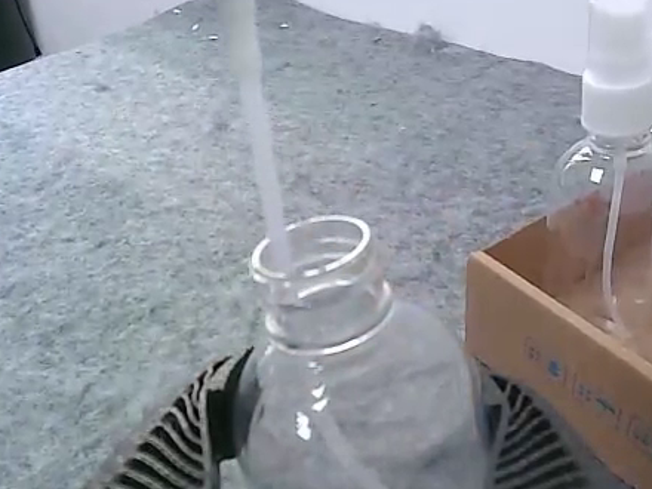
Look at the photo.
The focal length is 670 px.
Under 4in from the camera, the box wall at pixel (594, 374)? (Y/N) N.
What's the camera's distance to the spot at pixel (397, 88), in inches? 20.5
Which object, the spot at pixel (42, 120) or the spot at pixel (633, 24), has more distance to the camera? spot at pixel (42, 120)
Along the camera's depth axis, how much farther is the spot at pixel (196, 251) than the spot at pixel (116, 466), in inches? 10.8
Answer this for the image: the spot at pixel (633, 160) closer to the camera than the spot at pixel (288, 451)? (Y/N) N.
How long would a straight line from the box wall at pixel (594, 374) to the spot at pixel (633, 160) be, in inches? 3.0
